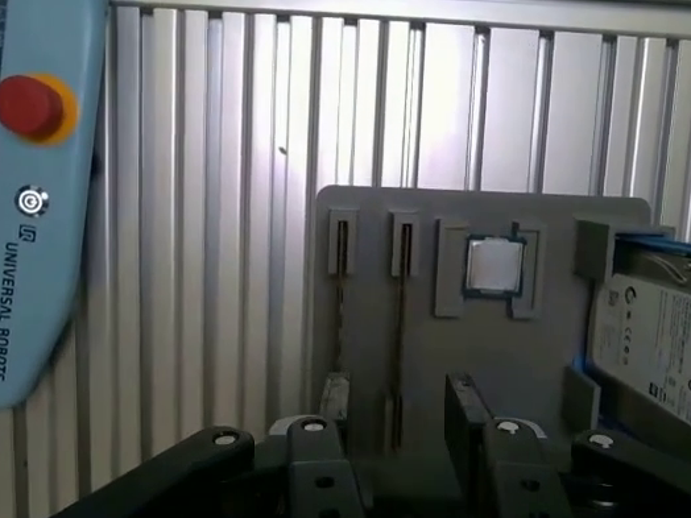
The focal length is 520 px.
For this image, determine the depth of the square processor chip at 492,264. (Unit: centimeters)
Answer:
30.5 centimeters
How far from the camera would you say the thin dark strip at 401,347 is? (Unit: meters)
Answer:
0.318 meters
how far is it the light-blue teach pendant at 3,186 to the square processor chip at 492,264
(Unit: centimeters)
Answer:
27.5 centimeters
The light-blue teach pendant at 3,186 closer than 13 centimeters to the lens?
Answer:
no
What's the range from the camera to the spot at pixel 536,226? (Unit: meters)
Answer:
0.305 meters
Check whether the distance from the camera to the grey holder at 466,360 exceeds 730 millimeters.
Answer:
no
